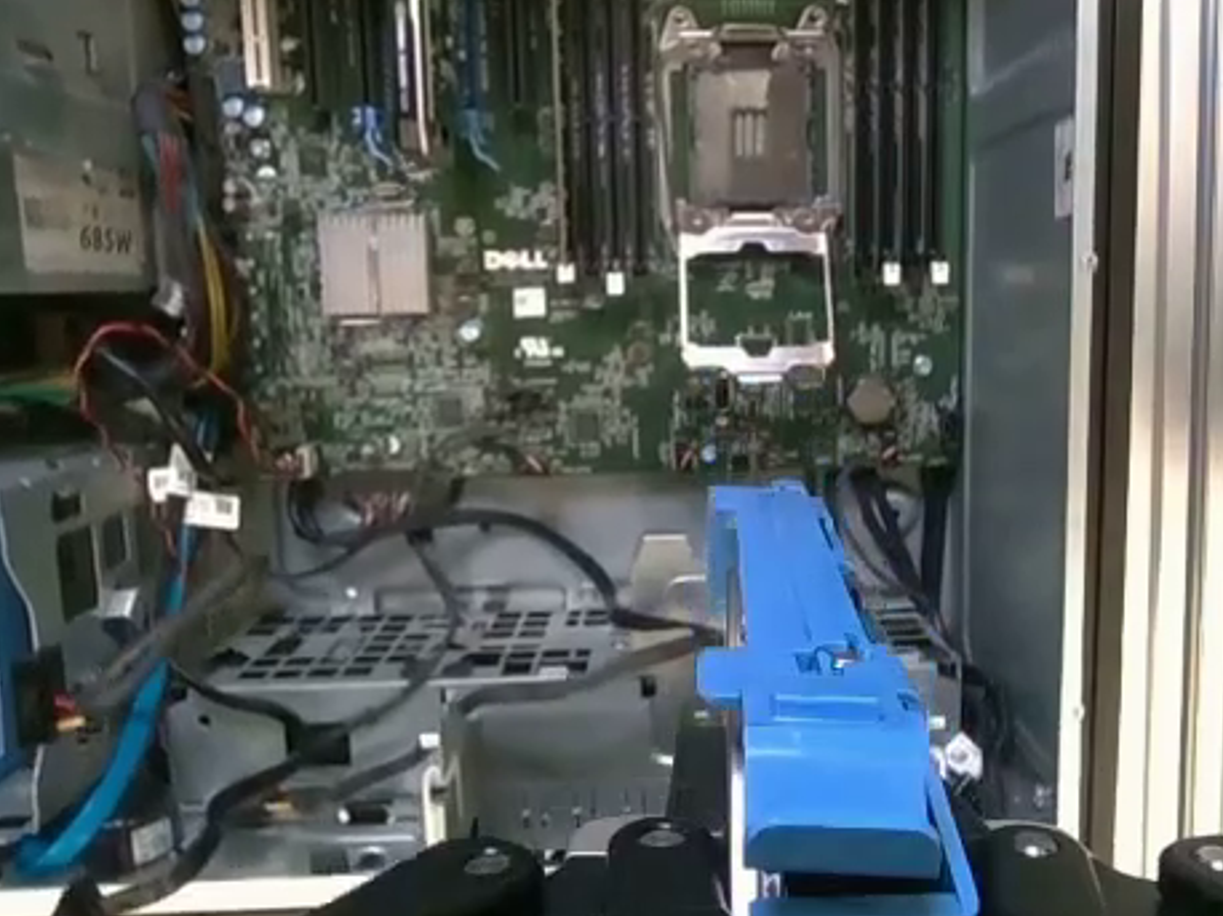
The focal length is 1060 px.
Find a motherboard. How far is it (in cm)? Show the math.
Position in the image: (583, 78)
Opposite edges: (209, 133), (962, 133)
Size in pixels = 962 - 209 = 753 px
Real size ≈ 31.5 cm
Depth = focal length × real size / size in pixels = 1060 × 31.5 / 753 = 44.3 cm
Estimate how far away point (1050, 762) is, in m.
0.345
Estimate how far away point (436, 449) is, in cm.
46.1
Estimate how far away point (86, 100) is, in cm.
37.2
